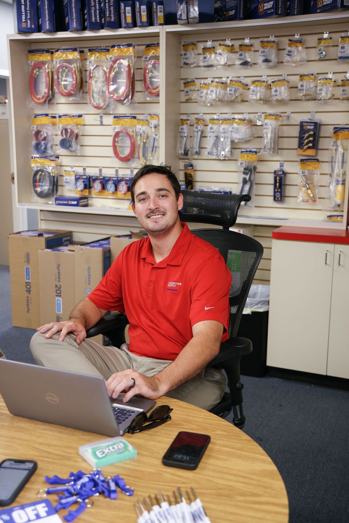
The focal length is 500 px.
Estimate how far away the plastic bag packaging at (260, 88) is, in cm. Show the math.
Edge pixels: (262, 77), (262, 103)
Real size: about 17.6 cm
Size in the image = 103 - 77 = 26 px
Distance from the camera = focal length * real size / size in the image = 500 * 17.6 / 26 = 338.5 cm
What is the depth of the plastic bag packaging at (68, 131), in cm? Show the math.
Edge pixels: (70, 115), (70, 152)
Real size: about 31.3 cm
Size in the image = 152 - 115 = 37 px
Distance from the camera = focal length * real size / size in the image = 500 * 31.3 / 37 = 423.0 cm
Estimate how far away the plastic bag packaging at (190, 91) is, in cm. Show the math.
Edge pixels: (188, 78), (191, 100)
Real size: about 16.3 cm
Size in the image = sqrt((191 - 188)^2 + (100 - 78)^2) = 22 px
Distance from the camera = focal length * real size / size in the image = 500 * 16.3 / 22 = 370.5 cm
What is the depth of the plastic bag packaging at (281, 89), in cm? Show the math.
Edge pixels: (281, 77), (281, 102)
Real size: about 17.4 cm
Size in the image = 102 - 77 = 25 px
Distance from the camera = focal length * real size / size in the image = 500 * 17.4 / 25 = 348.0 cm
